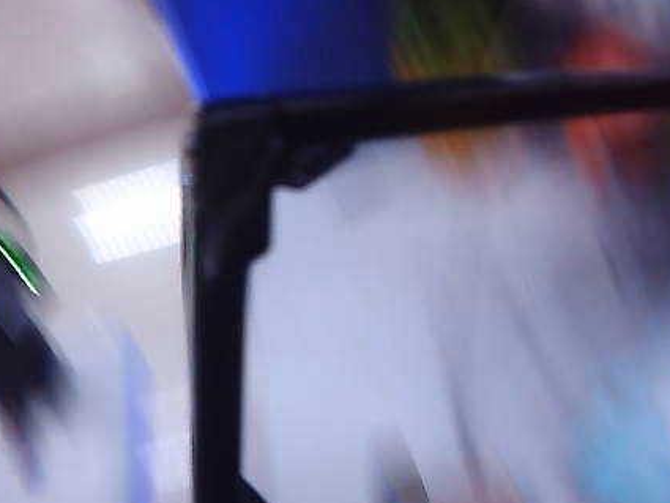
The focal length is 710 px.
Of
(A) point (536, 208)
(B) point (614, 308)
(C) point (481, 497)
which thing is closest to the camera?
(C) point (481, 497)

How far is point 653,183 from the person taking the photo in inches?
20.74

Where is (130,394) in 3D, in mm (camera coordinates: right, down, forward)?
(-157, 110, 537)

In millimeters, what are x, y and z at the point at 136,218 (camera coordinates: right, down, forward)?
(-194, -32, 693)

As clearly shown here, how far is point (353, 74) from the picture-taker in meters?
0.613

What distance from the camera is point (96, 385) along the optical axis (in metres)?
0.549

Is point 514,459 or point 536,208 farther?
point 536,208

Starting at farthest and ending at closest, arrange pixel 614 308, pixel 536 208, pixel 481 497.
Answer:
pixel 536 208 > pixel 614 308 > pixel 481 497

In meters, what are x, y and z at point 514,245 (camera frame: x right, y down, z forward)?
(0.139, -0.004, 0.566)

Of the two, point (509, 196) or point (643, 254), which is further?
point (509, 196)

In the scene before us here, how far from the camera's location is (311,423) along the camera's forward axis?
0.493 m

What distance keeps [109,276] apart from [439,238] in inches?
11.62

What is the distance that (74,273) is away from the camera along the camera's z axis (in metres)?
0.654

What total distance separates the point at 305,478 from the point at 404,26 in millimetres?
332

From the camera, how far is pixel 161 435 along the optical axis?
0.508 metres

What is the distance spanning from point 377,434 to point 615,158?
0.266 meters

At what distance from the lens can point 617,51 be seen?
21.57 inches

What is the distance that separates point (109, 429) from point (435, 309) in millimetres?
259

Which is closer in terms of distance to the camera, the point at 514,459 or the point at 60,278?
the point at 514,459

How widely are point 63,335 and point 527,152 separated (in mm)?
426

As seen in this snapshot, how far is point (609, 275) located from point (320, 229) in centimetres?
23.1

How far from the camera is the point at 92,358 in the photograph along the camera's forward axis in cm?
57.0

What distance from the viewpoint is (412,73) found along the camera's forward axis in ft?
1.859
